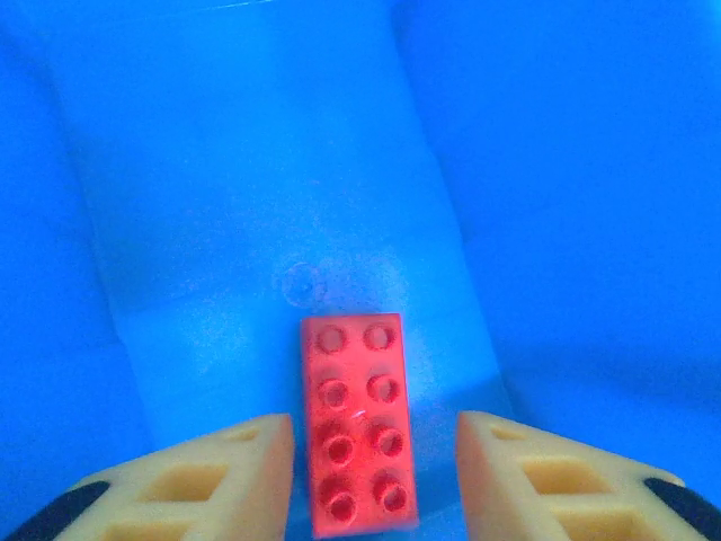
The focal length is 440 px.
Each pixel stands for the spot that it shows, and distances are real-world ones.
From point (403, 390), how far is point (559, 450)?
6.5 centimetres

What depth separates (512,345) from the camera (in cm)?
15.7

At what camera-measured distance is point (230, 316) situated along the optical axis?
6.01 inches

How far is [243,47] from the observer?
0.163 metres

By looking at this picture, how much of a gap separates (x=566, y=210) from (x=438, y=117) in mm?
68

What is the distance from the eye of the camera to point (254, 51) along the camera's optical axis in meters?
0.163

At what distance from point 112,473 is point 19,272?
0.194ft

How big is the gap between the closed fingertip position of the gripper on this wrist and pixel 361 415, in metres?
0.038

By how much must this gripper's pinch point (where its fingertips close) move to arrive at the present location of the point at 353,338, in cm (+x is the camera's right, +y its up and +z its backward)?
(-0.5, 1.5, -3.9)

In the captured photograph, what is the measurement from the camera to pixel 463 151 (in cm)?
15.4

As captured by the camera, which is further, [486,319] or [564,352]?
[486,319]

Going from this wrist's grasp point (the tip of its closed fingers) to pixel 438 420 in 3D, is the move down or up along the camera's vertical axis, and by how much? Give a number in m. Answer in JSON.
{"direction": "down", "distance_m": 0.020}

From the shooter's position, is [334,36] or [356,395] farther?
[334,36]

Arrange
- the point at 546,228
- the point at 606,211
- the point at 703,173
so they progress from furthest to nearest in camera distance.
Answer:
the point at 546,228
the point at 606,211
the point at 703,173

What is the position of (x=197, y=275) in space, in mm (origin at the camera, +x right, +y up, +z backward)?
(-58, -2, -152)

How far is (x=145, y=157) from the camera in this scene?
0.500 feet

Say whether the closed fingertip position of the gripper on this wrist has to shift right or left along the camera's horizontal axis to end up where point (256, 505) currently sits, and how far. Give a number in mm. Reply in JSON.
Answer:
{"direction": "left", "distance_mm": 18}

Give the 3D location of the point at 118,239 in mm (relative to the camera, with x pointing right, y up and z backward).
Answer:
(-83, 11, -148)

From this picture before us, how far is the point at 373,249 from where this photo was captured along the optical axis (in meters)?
0.165

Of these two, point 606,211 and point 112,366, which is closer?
point 606,211

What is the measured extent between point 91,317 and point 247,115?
86mm

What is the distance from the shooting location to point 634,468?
0.215 ft

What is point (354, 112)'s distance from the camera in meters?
0.169

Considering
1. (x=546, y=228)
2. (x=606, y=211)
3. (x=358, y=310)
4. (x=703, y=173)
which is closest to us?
(x=703, y=173)

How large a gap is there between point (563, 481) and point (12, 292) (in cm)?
11.4

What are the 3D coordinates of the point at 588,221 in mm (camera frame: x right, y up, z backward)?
(54, 12, -107)

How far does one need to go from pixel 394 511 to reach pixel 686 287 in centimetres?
9.6
